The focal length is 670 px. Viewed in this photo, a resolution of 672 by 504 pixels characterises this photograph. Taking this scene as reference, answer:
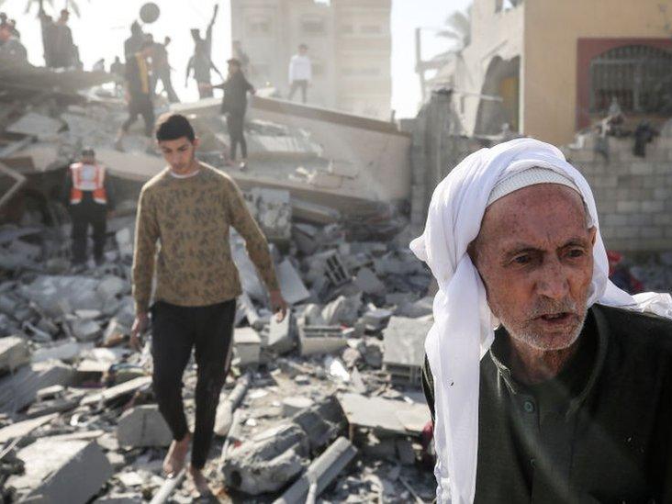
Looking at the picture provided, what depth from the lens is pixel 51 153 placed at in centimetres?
1197

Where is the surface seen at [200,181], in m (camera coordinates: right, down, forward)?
(-0.76, -0.40, 3.75)

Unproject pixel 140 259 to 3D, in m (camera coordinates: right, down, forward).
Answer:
(-1.12, 0.04, 3.87)

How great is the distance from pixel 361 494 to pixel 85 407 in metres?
2.65

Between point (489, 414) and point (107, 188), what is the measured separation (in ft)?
32.5

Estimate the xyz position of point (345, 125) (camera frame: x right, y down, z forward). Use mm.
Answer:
(182, -2341, 12298)

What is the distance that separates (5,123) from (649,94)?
1327 cm

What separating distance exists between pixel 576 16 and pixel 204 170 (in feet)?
42.0

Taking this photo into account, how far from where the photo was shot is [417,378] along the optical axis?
5.50 metres

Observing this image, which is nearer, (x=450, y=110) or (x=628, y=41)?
(x=450, y=110)

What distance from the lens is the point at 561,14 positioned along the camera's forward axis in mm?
14238

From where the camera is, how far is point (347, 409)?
4.56 meters

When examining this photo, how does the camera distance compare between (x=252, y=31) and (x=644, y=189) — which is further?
(x=252, y=31)

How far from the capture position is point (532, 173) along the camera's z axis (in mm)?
1413

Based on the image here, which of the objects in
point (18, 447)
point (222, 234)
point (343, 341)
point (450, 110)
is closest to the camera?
point (222, 234)

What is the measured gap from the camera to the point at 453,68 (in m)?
23.4

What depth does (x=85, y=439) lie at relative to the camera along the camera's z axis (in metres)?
4.63

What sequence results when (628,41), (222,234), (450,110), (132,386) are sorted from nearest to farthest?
1. (222,234)
2. (132,386)
3. (450,110)
4. (628,41)

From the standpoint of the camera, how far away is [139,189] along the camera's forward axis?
480 inches

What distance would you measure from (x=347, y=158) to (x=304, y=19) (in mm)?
33068

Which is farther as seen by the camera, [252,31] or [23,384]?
[252,31]

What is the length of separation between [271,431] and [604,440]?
3.13 m

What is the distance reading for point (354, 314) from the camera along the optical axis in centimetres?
804
